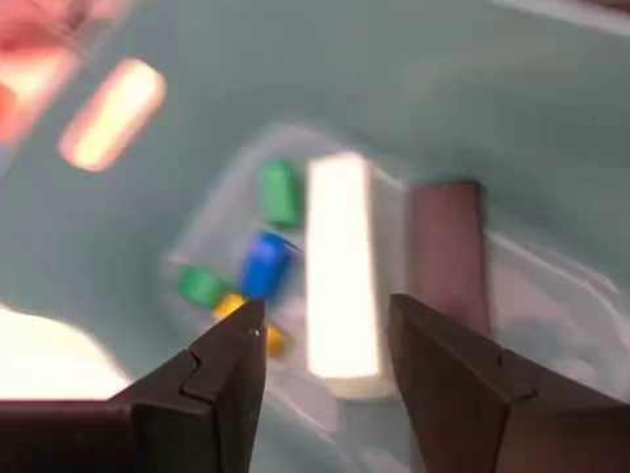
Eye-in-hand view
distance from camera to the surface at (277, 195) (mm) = 247
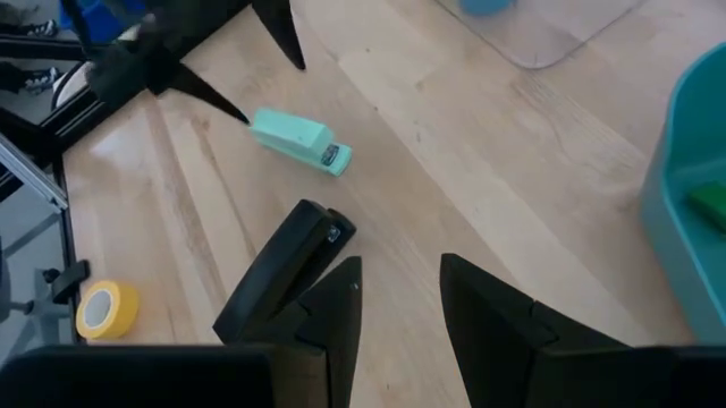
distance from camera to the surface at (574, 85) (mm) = 326
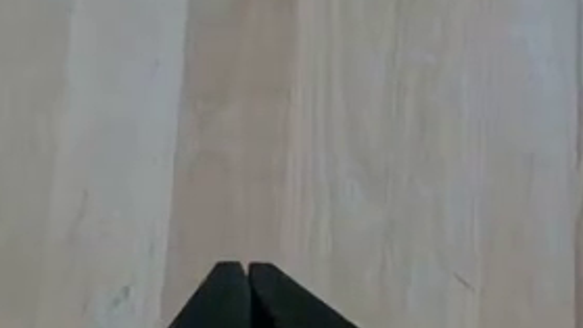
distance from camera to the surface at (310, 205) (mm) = 289
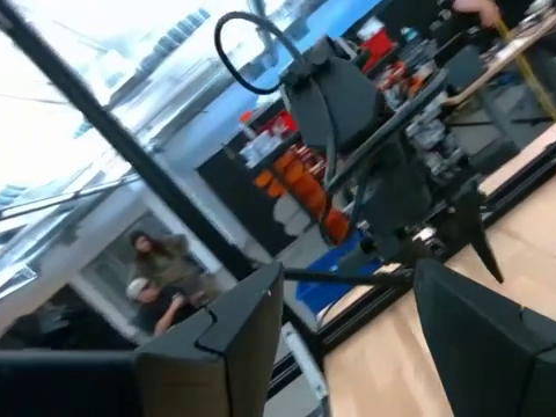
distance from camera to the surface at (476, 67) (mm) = 2138
